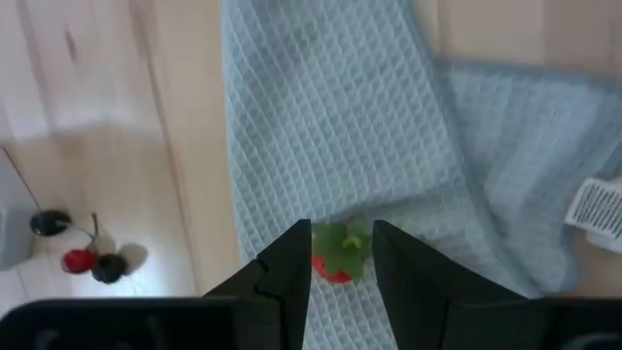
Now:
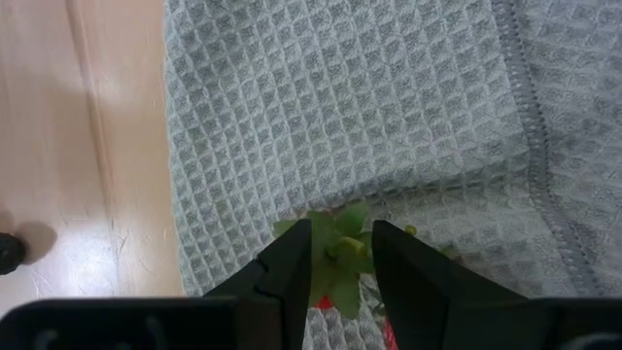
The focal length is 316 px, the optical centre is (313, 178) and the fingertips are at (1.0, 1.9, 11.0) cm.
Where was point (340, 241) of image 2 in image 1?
[352, 240]
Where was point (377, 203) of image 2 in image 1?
[373, 213]
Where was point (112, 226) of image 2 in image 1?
[190, 244]
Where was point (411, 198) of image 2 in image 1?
[395, 208]
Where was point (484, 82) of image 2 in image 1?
[432, 131]
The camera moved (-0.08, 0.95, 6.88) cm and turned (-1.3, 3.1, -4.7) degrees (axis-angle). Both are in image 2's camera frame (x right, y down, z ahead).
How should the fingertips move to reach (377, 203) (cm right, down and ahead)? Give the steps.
In image 1: (373, 213)
Lens distortion: small
Corrected for the turn = (373, 213) rotated by (1.3, -3.1, 4.7) degrees = (353, 210)
Shift in x = 353 - 377 = -24 px
Pixels from centre = 353 - 313 = 40 px
Depth = (focal length * move right - pixels from centre * move ahead) / shift = (316 * (-0.08) - 40 * 6.88) / (-24) = (-25.28 - 275.2) / (-24) = -300.48 / (-24) = 12.5 cm
Right of the camera = (x - centre x) * depth / focal length = (377 - 313) * 12.5 / 316 = 2.5 cm
Down from the camera = (y - centre y) * depth / focal length = (203 - 178) * 12.5 / 316 = 1.0 cm
Offset = (right, down, depth) - fingertips = (2.5, 1.0, 12.5) - (1.0, 1.9, 11.0) = (1.5, -0.9, 1.5) cm
Between the fingers? no
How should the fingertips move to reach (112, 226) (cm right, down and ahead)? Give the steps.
In image 1: (190, 244)
Lens distortion: small
Corrected for the turn = (190, 244) rotated by (1.3, -3.1, 4.7) degrees = (166, 227)
Shift in x = 166 - 112 = 54 px
Pixels from centre = 166 - 313 = -147 px
Depth = (focal length * move right - pixels from centre * move ahead) / shift = (316 * (-0.08) - (-147) * 6.88) / 54 = (-25.28 - (-1011.36)) / 54 = 986.08 / 54 = 18.3 cm
Right of the camera ≈ -11.9 cm
Down from the camera ≈ 2.8 cm
Offset = (right, down, depth) - fingertips = (-11.9, 2.8, 18.3) - (1.0, 1.9, 11.0) = (-12.9, 0.9, 7.3) cm
Between the fingers? no
